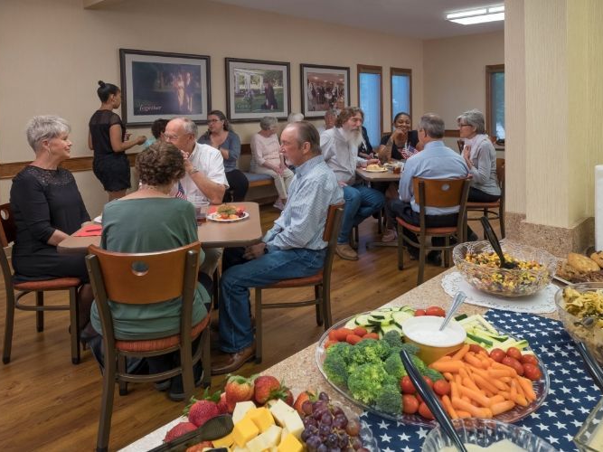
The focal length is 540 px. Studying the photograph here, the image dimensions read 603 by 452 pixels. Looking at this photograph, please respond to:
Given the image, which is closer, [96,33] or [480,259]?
[480,259]

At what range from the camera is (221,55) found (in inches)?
270

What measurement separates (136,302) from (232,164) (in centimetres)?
483

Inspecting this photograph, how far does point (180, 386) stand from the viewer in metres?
2.59

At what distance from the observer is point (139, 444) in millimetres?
879

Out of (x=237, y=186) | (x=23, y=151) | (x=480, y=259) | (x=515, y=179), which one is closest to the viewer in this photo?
(x=480, y=259)

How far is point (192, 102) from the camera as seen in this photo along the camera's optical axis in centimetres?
656

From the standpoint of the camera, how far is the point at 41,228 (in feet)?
9.49

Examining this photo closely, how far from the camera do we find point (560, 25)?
1.66 metres

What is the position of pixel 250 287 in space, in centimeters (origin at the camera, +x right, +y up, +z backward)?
(-26, -31, -280)

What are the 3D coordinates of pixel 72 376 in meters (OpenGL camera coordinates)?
(-1.18, -0.78, -2.84)

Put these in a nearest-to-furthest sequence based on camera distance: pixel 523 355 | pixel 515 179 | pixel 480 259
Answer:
pixel 523 355, pixel 480 259, pixel 515 179

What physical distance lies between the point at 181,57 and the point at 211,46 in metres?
0.54

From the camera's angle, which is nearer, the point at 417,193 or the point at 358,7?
the point at 417,193

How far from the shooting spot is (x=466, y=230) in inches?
176

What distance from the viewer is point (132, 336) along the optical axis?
214 centimetres

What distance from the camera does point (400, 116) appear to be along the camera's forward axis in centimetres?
644

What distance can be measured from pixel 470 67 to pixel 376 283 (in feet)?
23.0

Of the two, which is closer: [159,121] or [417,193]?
[417,193]

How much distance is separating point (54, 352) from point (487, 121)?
8640 mm

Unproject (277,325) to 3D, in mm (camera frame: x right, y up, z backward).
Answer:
(-154, -634, -3441)

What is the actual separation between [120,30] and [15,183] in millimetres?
3501

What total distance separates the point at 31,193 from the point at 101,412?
1.34m
